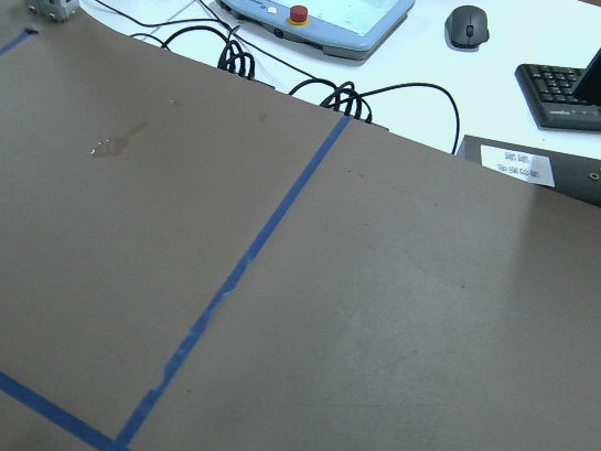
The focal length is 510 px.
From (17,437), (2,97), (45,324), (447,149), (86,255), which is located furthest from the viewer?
(447,149)

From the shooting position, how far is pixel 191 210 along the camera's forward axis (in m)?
0.468

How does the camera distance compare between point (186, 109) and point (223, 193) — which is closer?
point (223, 193)

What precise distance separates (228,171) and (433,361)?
25.7cm

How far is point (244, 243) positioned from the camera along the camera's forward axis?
451 mm

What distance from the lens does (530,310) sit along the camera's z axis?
0.434 metres

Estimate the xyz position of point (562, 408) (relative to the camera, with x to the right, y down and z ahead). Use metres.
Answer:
(0.194, 0.135, 0.384)

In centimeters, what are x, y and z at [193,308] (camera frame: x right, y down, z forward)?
(-8.6, 6.6, 40.5)

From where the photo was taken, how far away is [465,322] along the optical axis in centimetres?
42.1

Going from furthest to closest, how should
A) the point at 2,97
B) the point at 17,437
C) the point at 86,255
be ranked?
the point at 2,97, the point at 86,255, the point at 17,437

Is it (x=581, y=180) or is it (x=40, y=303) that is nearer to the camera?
(x=40, y=303)

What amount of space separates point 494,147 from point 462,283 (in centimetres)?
23.7

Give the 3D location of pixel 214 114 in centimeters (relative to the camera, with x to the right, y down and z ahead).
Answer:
(-9.4, -12.2, 55.4)

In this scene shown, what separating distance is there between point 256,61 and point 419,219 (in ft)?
1.428

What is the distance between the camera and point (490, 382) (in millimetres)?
391

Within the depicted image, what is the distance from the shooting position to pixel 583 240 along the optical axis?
485 millimetres

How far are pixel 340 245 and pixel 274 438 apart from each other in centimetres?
17.6

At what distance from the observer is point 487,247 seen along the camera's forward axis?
1.546 ft

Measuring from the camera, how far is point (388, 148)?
21.40 inches

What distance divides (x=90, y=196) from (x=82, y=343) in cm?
14.8

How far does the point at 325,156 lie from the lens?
1.735ft

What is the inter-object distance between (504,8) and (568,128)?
1.104ft

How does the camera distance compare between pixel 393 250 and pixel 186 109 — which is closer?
pixel 393 250
